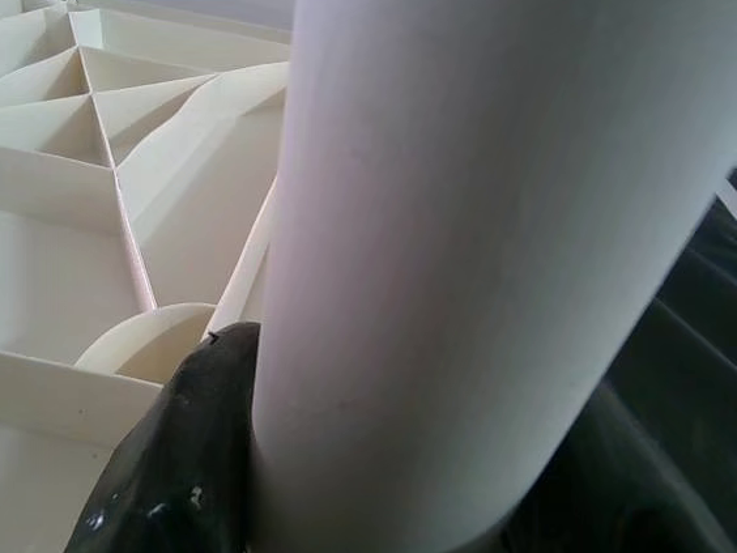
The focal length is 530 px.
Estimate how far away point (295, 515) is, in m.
0.062
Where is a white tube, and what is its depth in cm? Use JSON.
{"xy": [508, 149], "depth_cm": 4.9}
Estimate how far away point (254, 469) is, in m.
0.065
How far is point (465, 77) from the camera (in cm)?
4.8
